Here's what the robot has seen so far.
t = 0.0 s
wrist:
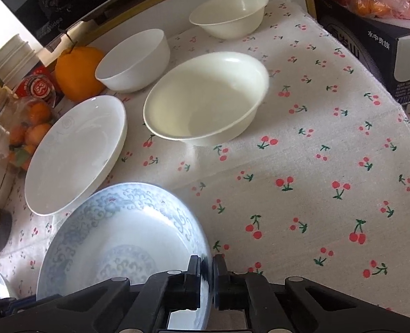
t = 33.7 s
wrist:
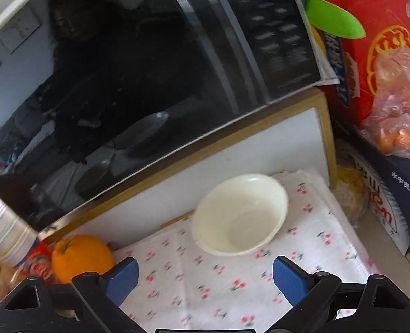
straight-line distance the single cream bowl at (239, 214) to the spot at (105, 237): 22.5 centimeters.
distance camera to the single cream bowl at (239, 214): 32.7 centimeters.
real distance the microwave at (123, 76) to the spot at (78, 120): 6.8 centimeters.
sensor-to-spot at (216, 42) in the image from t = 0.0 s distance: 33.4 centimeters.
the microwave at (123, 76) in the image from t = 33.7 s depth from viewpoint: 23.7 centimeters.
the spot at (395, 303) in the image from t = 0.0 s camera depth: 10.9 centimeters.
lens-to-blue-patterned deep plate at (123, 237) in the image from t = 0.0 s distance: 18.5 centimeters.
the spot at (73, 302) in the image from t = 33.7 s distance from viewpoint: 6.8 centimeters.
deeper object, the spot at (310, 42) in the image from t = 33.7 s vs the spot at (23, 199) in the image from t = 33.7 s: The spot at (23, 199) in the image from t = 33.7 s.
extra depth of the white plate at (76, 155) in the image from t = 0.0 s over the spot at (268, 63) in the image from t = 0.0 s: 4.0 centimeters.
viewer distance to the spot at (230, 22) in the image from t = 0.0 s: 27.8 centimeters.
